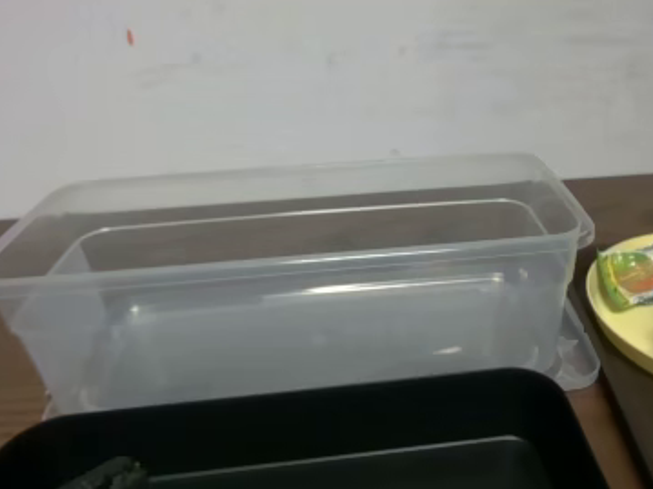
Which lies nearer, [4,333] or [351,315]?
[351,315]

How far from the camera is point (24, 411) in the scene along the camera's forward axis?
38.4 cm

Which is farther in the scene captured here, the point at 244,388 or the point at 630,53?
the point at 630,53

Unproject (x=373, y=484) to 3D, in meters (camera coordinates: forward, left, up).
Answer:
(0.292, -0.024, -0.121)

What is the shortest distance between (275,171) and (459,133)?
250 millimetres

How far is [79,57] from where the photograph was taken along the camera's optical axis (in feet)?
1.89

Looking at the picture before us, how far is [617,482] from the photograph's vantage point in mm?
267

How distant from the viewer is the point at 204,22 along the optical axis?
1.820ft

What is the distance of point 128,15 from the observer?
0.56 metres

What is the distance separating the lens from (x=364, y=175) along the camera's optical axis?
1.323ft

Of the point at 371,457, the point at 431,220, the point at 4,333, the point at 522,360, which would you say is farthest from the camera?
the point at 4,333

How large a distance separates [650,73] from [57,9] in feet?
1.79

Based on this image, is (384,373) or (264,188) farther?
(264,188)

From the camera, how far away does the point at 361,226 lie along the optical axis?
42.4cm

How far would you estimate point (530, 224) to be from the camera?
370mm

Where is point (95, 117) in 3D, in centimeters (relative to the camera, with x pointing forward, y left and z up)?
(60.0, 21.1, 11.8)

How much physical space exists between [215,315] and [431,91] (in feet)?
1.15

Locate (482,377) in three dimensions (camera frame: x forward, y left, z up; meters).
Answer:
(0.292, -0.080, -0.068)

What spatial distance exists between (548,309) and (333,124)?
33.6 centimetres

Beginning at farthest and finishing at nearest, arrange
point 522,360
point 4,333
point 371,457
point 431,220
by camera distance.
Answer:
1. point 4,333
2. point 431,220
3. point 522,360
4. point 371,457

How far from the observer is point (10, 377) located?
418 mm

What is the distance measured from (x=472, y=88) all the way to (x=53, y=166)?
16.23 inches

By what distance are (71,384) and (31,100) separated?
350 millimetres
